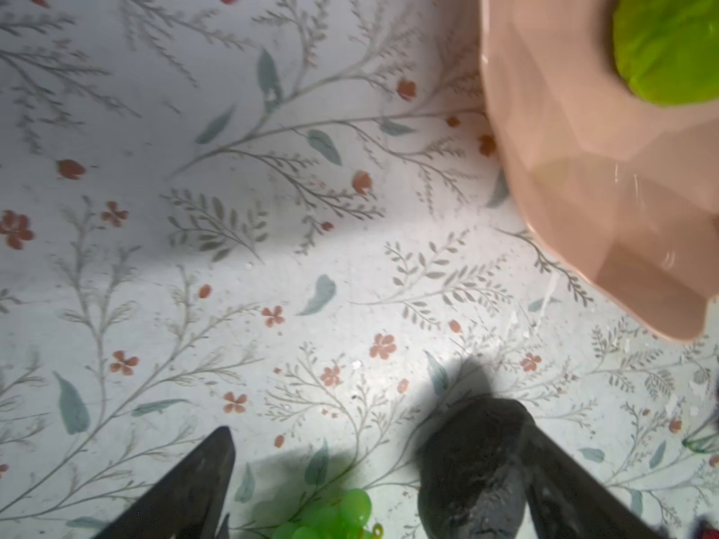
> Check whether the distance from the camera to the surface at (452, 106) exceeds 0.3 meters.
no
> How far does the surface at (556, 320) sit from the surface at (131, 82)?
The distance from the surface at (131, 82) to the surface at (556, 320) is 0.275 meters.
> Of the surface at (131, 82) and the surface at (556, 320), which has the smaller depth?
Of the two, the surface at (131, 82) and the surface at (556, 320), the one nearest the camera is the surface at (131, 82).
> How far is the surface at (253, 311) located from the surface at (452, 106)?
The surface at (452, 106) lies at a distance from the surface at (253, 311) of about 0.158 meters.
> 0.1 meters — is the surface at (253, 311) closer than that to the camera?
no
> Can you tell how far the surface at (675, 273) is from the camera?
The z-distance from the camera to the surface at (675, 273) is 0.156 meters.
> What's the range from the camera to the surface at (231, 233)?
The surface at (231, 233) has a depth from the camera of 0.169 meters.
